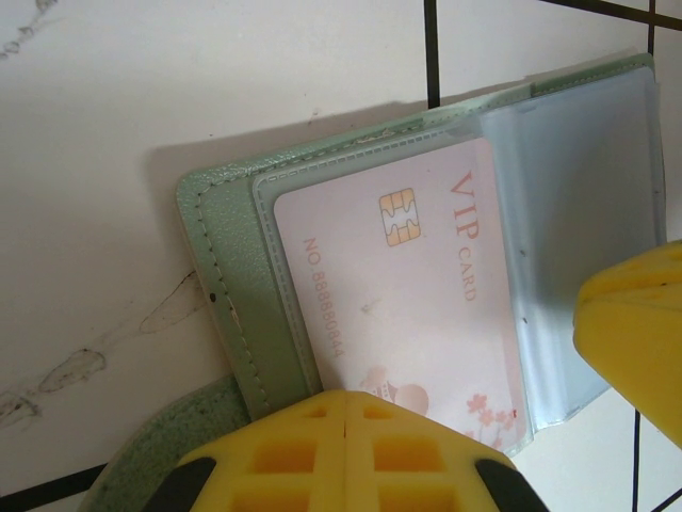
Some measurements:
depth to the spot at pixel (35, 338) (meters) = 0.070
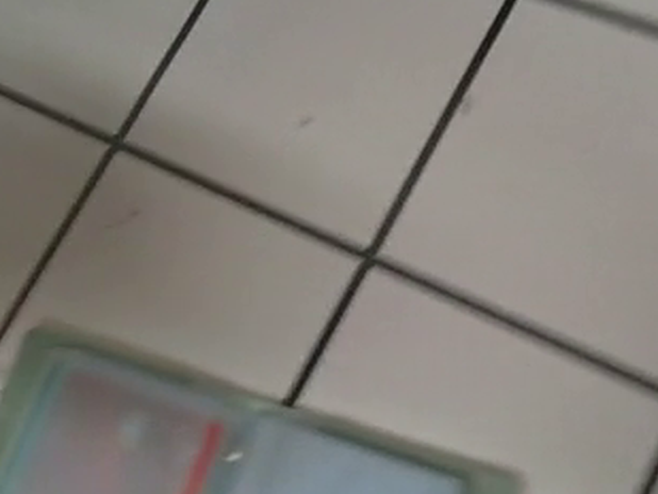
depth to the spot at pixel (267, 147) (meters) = 0.275
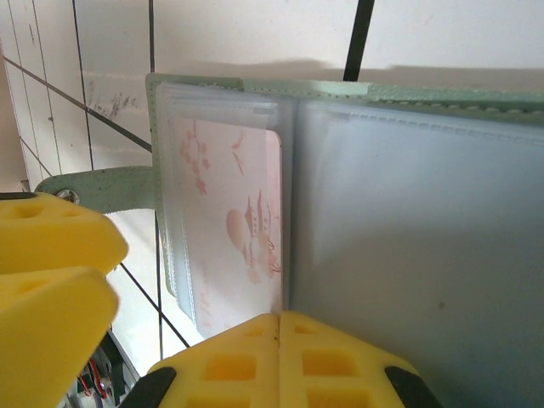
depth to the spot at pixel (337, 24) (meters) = 0.075
